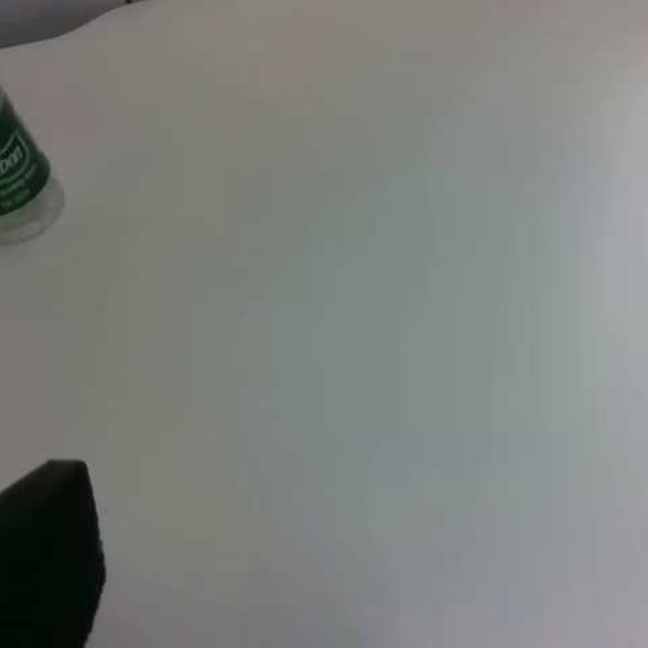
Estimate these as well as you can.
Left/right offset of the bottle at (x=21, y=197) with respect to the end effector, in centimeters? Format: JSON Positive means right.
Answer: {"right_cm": -17.8}
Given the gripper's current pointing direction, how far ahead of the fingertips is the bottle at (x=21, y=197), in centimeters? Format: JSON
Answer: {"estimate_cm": 29.0}
